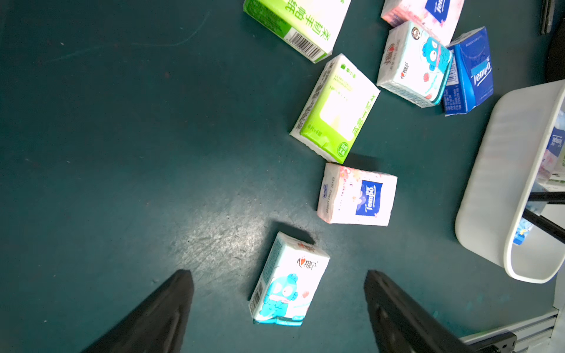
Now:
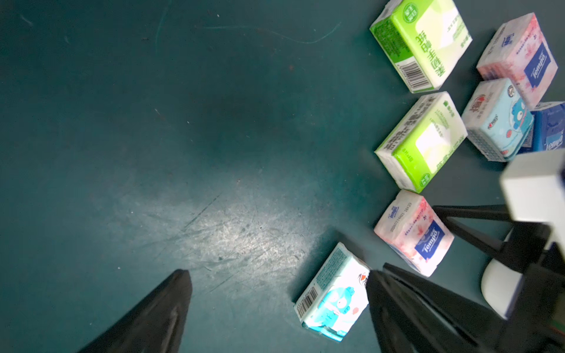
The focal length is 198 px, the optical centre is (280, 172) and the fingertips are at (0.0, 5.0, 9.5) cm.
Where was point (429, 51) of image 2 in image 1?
[306, 18]
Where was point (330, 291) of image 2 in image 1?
[271, 283]
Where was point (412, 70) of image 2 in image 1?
[300, 41]
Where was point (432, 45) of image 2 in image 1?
[306, 11]
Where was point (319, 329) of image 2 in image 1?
[272, 321]
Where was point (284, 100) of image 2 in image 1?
[170, 110]
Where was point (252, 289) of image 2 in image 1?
[200, 300]
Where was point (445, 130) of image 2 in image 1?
[349, 93]
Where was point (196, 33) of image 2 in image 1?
[42, 69]
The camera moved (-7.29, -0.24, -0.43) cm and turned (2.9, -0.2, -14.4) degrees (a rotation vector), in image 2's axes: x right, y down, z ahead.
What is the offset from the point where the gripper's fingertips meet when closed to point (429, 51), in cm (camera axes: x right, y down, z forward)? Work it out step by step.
Match in image 1: (306, 18)
Lens distortion: small
Without the rotation = (306, 18) rotated by (-2.9, 0.2, 14.4) degrees = (341, 44)
Disparity in x = 341 - 429 = -88 px
Pixels from centre = 341 - 280 = 61 px
Depth = (focal length * move right - pixels from centre * move ahead) / disparity = (198 * (-7.29) - 61 * (-0.43)) / (-88) = (-1443.42 - (-26.23)) / (-88) = -1417.19 / (-88) = 16.1 cm
Right of the camera ≈ 12.2 cm
Down from the camera ≈ -9.2 cm
From the fingertips = (right, down, depth) - fingertips = (12.2, -9.2, 16.1) - (0.0, 5.0, 9.5) = (12.2, -14.2, 6.6) cm
Between the fingers? no
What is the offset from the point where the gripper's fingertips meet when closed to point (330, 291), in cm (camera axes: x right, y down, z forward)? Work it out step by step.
Match in image 1: (271, 283)
Lens distortion: small
Without the rotation = (271, 283) rotated by (-2.9, 0.2, 14.4) degrees = (242, 291)
Disparity in x = 242 - 330 = -88 px
Pixels from centre = 242 - 280 = -38 px
Depth = (focal length * move right - pixels from centre * move ahead) / disparity = (198 * (-7.29) - (-38) * (-0.43)) / (-88) = (-1443.42 - 16.34) / (-88) = -1459.76 / (-88) = 16.6 cm
Right of the camera ≈ 4.2 cm
Down from the camera ≈ 9.4 cm
From the fingertips = (right, down, depth) - fingertips = (4.2, 9.4, 16.6) - (0.0, 5.0, 9.5) = (4.2, 4.4, 7.1) cm
Between the fingers? no
